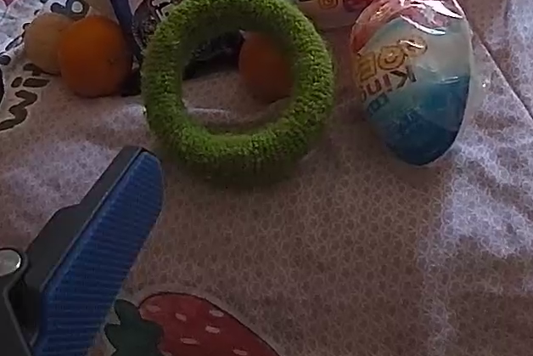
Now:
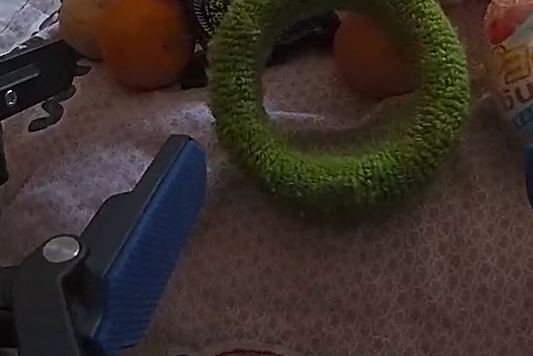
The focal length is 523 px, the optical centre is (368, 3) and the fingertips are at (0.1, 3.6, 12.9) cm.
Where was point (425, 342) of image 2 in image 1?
[305, 283]
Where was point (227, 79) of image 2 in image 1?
[155, 77]
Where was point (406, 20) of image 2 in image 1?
[285, 35]
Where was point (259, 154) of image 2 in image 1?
[177, 132]
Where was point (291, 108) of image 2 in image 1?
[206, 106]
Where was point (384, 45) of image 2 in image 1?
[275, 57]
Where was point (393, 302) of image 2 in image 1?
[279, 250]
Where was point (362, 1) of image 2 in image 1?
[255, 22]
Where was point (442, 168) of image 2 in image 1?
[315, 147]
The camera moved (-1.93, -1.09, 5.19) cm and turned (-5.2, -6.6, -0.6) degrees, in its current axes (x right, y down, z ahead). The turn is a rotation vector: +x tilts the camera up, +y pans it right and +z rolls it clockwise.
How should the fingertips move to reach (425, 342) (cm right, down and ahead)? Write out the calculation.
Same point in image 1: (305, 283)
Lens distortion: too large to triangulate
Estimated depth ≈ 12.1 cm
Right of the camera ≈ 1.6 cm
Down from the camera ≈ 9.3 cm
From the fingertips = (right, down, depth) − fingertips = (1.6, 9.3, 12.1) − (0.1, 3.6, 12.9) = (1.5, 5.7, -0.8) cm
Would closing now pinch that exact spot? no
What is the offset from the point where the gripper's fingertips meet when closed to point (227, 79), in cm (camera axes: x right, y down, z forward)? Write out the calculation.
Same point in image 1: (155, 77)
Lens distortion: too large to triangulate
Estimated depth ≈ 13.9 cm
Right of the camera ≈ -3.9 cm
Down from the camera ≈ 2.1 cm
From the fingertips = (right, down, depth) − fingertips = (-3.9, 2.1, 13.9) − (0.1, 3.6, 12.9) = (-4.0, -1.5, 1.0) cm
Would closing now pinch that exact spot? maybe
